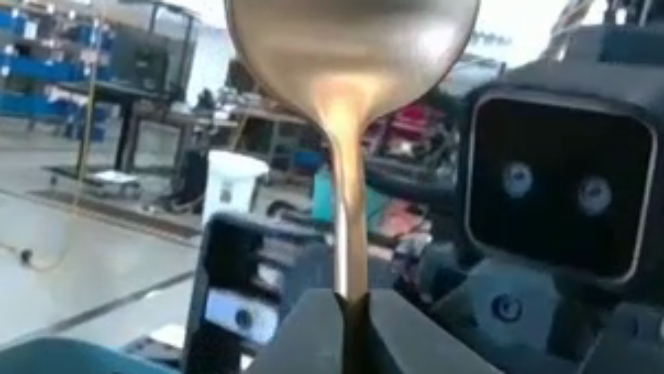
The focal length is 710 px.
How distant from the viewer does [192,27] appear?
554.3cm

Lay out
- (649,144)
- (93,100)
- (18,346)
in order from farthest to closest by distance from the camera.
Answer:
1. (93,100)
2. (18,346)
3. (649,144)

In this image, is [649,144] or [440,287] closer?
[649,144]

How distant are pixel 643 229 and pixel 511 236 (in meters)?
0.03

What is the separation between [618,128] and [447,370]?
0.11 meters

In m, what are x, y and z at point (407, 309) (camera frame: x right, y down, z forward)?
(0.010, 0.017, 0.097)

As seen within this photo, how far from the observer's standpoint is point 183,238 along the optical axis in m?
4.99

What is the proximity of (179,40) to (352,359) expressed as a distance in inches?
222.64

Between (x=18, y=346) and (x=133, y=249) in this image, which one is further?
(x=133, y=249)

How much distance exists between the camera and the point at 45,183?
18.025ft

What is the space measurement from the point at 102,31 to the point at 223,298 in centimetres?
557.5

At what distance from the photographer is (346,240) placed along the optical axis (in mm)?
108

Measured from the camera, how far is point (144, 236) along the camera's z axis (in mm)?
4823

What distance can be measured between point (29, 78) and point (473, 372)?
5893 mm

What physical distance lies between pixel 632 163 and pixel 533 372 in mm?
53

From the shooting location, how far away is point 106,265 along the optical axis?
398.6cm

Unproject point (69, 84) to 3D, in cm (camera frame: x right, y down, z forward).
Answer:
(-203.5, -79.1, 539.9)

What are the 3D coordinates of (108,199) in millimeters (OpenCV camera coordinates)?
(-1717, 93, 5373)

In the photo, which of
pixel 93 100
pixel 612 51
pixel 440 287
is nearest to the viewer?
pixel 440 287

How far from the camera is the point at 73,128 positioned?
19.199 feet

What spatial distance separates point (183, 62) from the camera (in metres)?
5.52

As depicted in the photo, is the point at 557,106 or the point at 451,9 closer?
the point at 451,9

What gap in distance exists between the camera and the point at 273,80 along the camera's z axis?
0.381 feet
